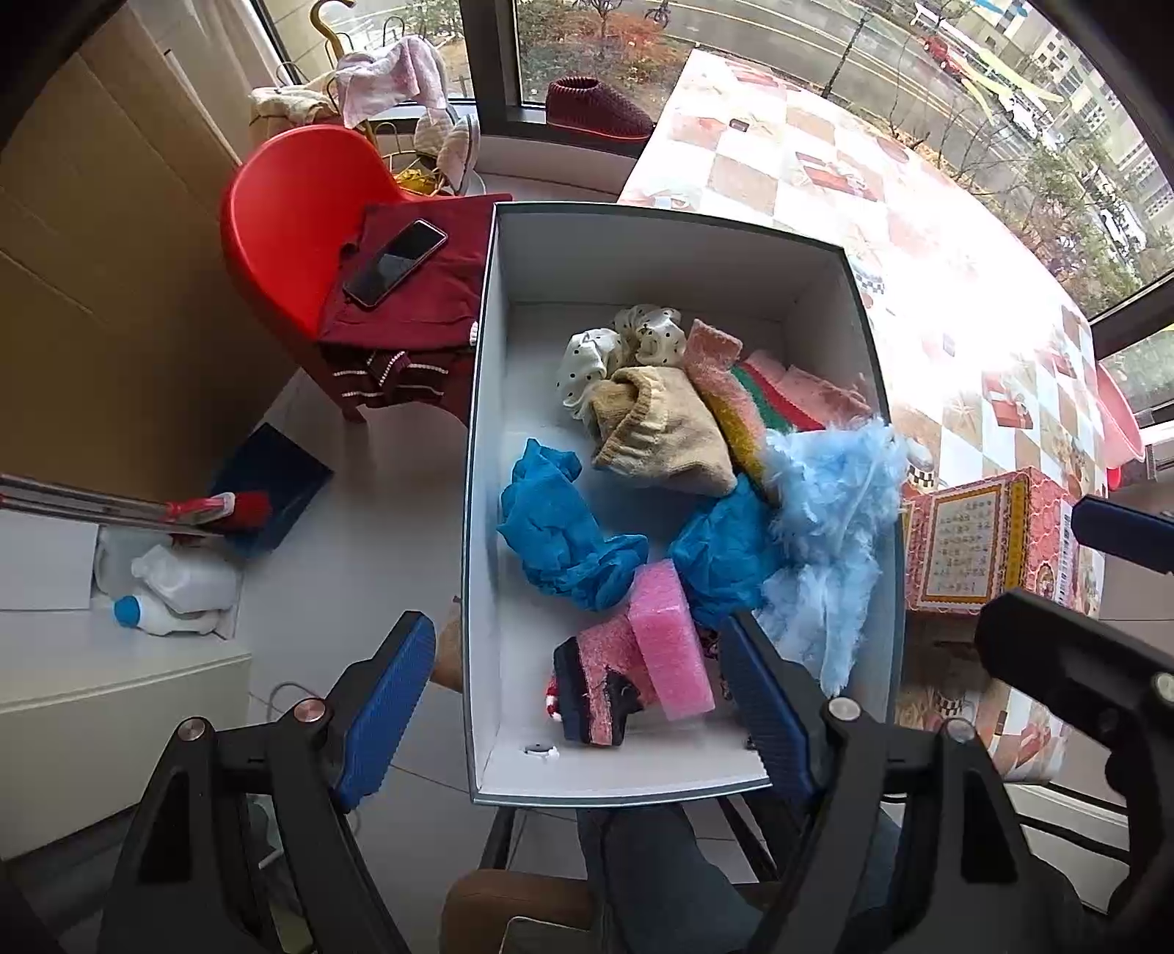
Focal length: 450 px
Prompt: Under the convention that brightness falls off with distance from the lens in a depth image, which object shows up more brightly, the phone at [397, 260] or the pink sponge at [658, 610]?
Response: the pink sponge

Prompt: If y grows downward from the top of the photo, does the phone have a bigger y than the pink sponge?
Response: no

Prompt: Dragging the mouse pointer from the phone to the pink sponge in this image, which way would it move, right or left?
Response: right

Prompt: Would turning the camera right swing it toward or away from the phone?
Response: away from

